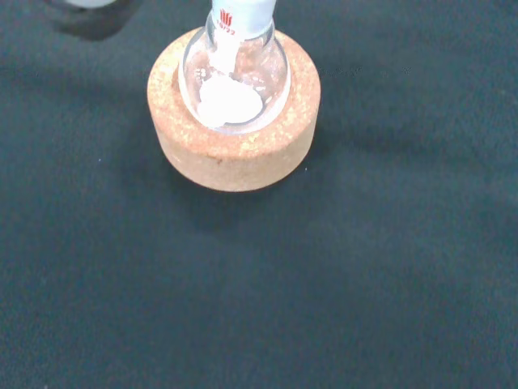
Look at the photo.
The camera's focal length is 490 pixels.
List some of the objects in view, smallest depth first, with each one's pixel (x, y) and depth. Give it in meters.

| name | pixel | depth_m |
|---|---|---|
| clear glass flask | [234, 74] | 0.206 |
| round cork ring | [213, 160] | 0.210 |

